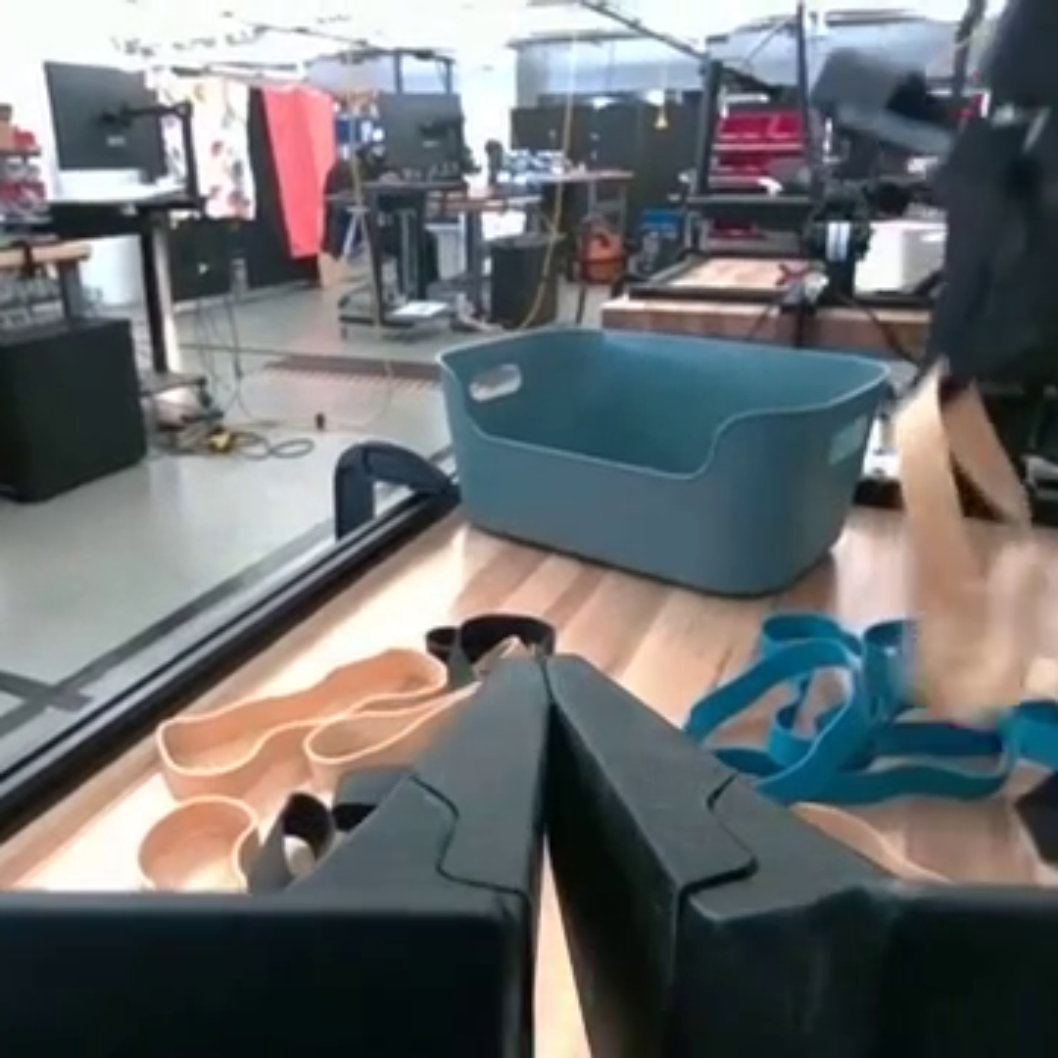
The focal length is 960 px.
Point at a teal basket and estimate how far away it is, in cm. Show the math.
Pixel: (603, 474)
Opposite edges: (454, 439), (857, 481)
Apparent size = sqrt((857 - 454)^2 + (481 - 439)^2) = 405 px
Real size ≈ 25.6 cm
Distance from the camera = focal length * real size / apparent size = 960 * 25.6 / 405 = 60.7 cm
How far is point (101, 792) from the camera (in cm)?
39.3
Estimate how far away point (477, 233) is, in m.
5.260
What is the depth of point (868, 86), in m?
0.331
